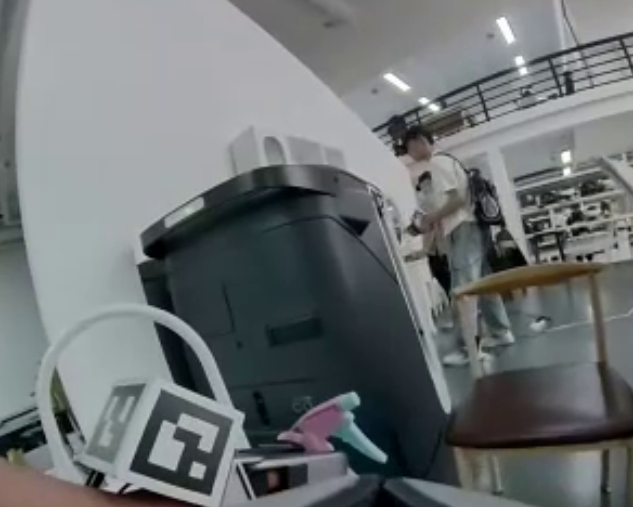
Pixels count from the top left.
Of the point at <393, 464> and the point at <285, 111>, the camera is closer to the point at <393, 464>.
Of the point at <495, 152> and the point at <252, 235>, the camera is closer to the point at <252, 235>.
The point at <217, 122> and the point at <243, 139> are 22 cm apart.
